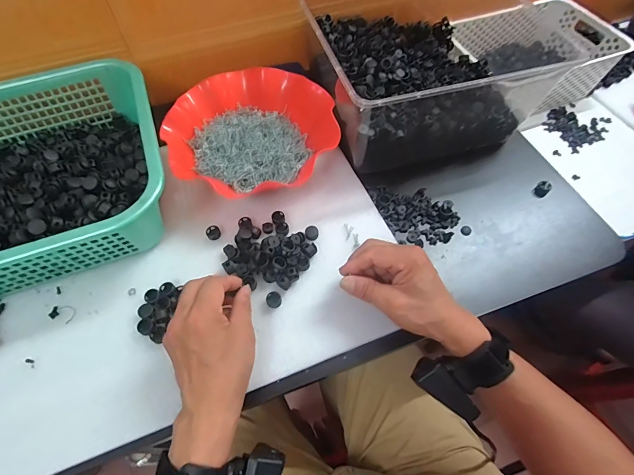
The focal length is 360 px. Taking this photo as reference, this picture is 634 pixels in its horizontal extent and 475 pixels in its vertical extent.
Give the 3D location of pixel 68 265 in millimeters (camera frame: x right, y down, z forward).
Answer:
(-278, 32, 395)

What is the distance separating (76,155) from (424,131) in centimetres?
46.8

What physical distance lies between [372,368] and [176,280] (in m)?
0.295

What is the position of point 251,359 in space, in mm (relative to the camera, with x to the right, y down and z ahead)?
(-62, 114, 335)

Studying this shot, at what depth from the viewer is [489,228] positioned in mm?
472

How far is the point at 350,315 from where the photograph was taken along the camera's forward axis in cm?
39.8

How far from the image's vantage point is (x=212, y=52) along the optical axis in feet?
1.921

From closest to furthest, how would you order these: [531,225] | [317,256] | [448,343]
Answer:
1. [448,343]
2. [317,256]
3. [531,225]

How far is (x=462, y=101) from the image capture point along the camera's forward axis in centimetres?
56.2

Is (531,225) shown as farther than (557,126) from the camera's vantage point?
No

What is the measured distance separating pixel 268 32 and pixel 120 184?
35.7 centimetres

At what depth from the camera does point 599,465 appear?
31.4cm

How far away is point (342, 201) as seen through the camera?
0.477 metres

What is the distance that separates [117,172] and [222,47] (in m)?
0.291

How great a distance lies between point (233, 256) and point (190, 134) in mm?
199

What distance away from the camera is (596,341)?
2.420ft

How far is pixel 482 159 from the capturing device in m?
0.549

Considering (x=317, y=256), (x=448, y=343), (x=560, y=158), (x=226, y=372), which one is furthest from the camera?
(x=560, y=158)

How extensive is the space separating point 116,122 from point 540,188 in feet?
2.074

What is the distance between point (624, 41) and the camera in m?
0.689

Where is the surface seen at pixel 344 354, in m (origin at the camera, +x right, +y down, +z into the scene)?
(0.030, 0.126, 0.387)

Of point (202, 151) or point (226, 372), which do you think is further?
point (202, 151)

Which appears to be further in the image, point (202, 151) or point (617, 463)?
point (202, 151)
